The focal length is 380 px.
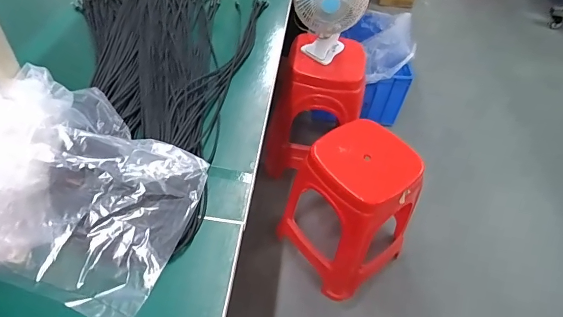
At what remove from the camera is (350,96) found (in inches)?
50.17

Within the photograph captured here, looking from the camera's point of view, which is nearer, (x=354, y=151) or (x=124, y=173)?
(x=124, y=173)

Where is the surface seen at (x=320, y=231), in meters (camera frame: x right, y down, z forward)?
(0.155, 0.291, 1.509)

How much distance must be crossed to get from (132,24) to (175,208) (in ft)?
1.61

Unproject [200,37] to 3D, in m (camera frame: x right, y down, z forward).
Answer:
(-0.178, -0.265, 0.824)

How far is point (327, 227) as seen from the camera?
58.92 inches

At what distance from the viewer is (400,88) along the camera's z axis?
5.381 feet

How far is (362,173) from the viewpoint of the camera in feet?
3.43

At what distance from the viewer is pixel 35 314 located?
43.8 centimetres

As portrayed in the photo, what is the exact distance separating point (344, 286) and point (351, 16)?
0.86 meters

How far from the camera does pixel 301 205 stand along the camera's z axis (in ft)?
4.82

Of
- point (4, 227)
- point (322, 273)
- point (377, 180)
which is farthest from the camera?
point (322, 273)

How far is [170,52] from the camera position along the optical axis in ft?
2.40

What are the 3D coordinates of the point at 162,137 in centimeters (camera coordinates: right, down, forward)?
(-18.6, -3.3, 58.9)

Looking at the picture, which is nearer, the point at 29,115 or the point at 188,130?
the point at 29,115

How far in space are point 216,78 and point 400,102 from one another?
1.17 metres

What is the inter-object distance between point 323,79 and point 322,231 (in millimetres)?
608

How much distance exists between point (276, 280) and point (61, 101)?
96.1 centimetres

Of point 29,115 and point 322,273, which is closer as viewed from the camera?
point 29,115

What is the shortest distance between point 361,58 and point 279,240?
0.69 meters

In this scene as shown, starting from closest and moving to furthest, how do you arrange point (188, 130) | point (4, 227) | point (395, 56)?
point (4, 227), point (188, 130), point (395, 56)

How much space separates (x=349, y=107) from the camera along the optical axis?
1.29m

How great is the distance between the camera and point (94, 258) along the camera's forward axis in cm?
45.3
